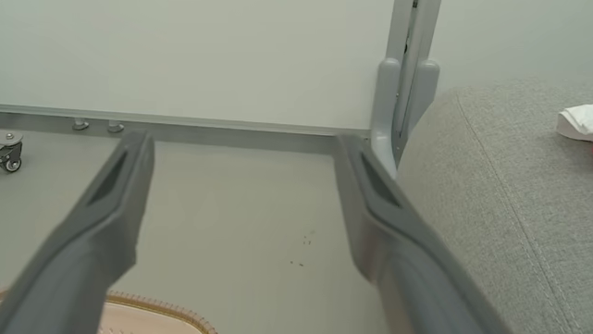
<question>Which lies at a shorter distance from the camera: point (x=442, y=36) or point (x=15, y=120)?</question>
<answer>Point (x=442, y=36)</answer>
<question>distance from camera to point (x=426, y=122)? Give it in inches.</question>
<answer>Roughly 22.6 inches</answer>
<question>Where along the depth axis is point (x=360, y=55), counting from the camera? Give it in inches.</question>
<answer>Roughly 33.6 inches</answer>
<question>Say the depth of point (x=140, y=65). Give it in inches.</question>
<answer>Roughly 34.4 inches</answer>
